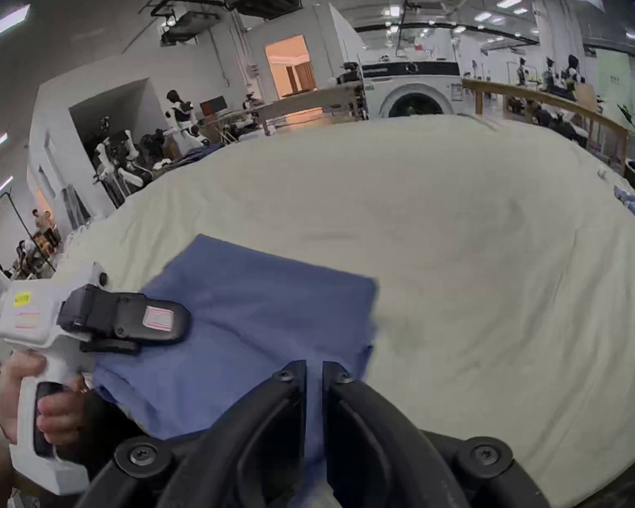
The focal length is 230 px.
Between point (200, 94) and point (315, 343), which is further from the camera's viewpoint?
point (200, 94)

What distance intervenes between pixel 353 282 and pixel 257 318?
0.09 meters

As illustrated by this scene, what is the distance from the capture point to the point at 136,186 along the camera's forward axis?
240.5 centimetres

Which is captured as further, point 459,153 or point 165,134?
point 165,134

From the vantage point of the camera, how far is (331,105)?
1459 mm

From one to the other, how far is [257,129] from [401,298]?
4335 mm

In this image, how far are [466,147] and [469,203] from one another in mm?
277

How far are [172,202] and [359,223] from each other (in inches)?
21.41

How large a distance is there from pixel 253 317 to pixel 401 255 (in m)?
0.15

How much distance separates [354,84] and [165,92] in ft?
15.83

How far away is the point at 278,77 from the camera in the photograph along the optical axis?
5.12m

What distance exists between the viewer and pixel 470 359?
0.425ft

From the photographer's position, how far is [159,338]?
0.585 feet

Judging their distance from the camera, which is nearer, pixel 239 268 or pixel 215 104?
pixel 239 268

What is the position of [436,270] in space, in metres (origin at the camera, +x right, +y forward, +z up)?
(0.111, 0.198, -0.014)

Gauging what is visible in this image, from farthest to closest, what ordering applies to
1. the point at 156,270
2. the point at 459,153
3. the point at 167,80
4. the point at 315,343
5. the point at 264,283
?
1. the point at 167,80
2. the point at 459,153
3. the point at 156,270
4. the point at 264,283
5. the point at 315,343

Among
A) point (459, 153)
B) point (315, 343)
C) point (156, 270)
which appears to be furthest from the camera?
point (459, 153)

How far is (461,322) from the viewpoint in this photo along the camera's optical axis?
15.2 centimetres

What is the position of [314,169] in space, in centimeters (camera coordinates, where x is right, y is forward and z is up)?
(-0.5, 46.1, 17.5)

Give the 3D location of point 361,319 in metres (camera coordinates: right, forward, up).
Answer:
(0.034, 0.172, -0.051)

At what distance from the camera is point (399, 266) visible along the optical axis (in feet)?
0.69

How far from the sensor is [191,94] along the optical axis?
159.74 inches

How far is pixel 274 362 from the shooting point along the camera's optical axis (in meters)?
0.17
